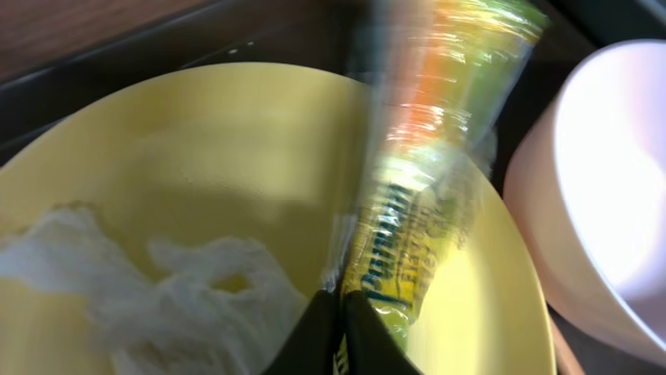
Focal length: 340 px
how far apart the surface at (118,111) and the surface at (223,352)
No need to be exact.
3in
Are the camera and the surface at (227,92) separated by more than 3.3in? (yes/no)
yes
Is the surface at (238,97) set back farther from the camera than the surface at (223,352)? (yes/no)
yes
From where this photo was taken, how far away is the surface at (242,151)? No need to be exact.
5in
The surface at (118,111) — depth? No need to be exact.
5in
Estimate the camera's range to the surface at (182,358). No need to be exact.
4in
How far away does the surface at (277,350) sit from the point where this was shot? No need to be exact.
4in
